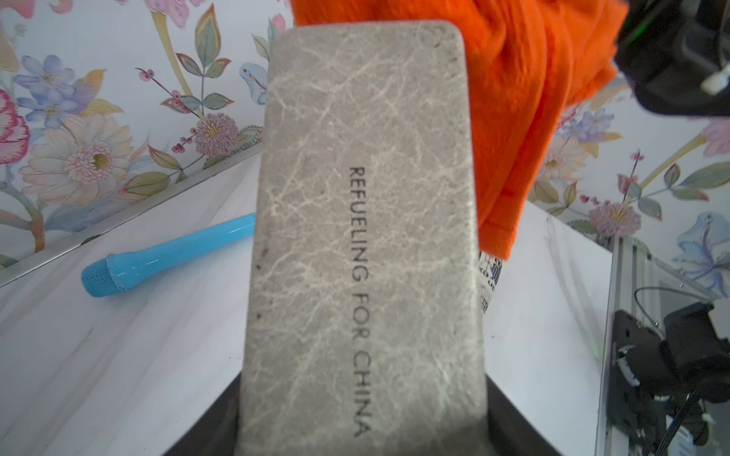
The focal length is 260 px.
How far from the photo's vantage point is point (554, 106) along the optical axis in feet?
0.386

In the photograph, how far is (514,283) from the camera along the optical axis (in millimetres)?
466

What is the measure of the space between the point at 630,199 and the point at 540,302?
0.333 m

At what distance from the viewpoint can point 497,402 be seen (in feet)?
0.250

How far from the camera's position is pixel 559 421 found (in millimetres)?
348

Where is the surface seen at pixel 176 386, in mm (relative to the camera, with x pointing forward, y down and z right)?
(295, 178, -214)

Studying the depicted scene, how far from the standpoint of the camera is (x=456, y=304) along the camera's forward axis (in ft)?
0.225

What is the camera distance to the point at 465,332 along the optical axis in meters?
0.067

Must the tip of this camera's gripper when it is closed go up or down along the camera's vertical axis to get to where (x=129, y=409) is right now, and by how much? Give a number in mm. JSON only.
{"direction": "down", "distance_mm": 140}

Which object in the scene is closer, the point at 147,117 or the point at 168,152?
the point at 147,117

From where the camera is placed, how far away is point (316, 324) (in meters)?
0.069

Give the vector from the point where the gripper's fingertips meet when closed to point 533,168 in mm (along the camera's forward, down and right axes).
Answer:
(34, -76, 87)

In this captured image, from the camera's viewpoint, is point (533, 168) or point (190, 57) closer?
point (533, 168)

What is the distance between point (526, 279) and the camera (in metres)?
0.477

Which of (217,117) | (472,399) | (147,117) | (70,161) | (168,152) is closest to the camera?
(472,399)

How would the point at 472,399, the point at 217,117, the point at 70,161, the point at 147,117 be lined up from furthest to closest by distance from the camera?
the point at 217,117 > the point at 147,117 > the point at 70,161 > the point at 472,399

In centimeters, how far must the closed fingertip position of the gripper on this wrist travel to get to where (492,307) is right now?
40.9

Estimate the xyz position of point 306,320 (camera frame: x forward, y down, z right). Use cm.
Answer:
(6.9, 2.5, -1.5)

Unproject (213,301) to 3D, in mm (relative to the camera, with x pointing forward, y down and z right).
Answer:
(355, 102, -205)

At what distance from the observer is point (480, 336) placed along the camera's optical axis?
0.223 feet

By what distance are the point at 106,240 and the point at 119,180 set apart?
0.300ft

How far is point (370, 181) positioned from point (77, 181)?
503mm

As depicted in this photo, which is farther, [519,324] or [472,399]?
[519,324]

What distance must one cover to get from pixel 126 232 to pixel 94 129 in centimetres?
14.1

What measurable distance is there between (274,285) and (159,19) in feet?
1.529

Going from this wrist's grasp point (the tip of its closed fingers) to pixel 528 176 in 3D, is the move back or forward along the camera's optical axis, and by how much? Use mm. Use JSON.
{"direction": "forward", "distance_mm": 36}

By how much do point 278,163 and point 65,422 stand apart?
39.6cm
